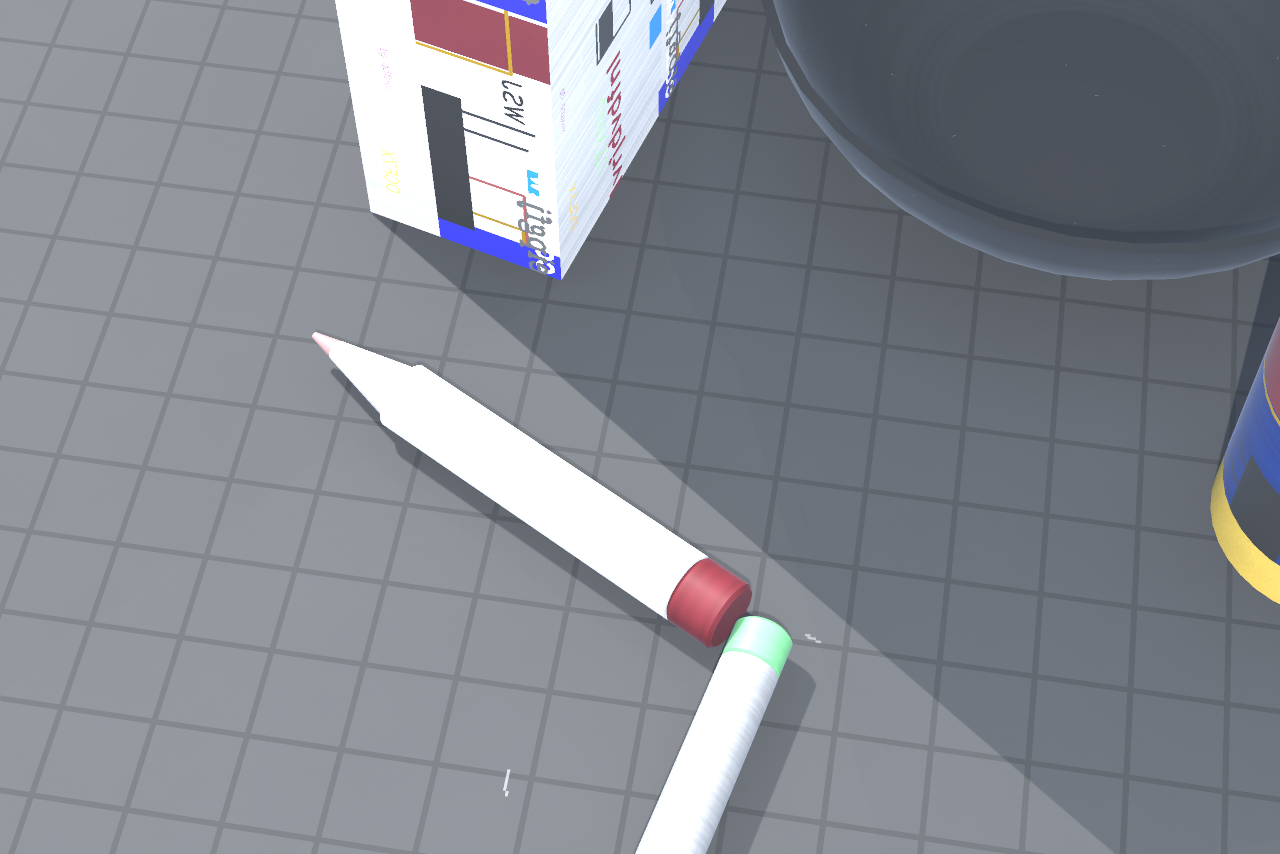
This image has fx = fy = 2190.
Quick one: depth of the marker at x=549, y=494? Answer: 54.3 cm
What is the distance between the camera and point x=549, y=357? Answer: 58.8 cm
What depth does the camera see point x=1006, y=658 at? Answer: 53.7 cm
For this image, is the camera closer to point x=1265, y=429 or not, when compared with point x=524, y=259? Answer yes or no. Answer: yes
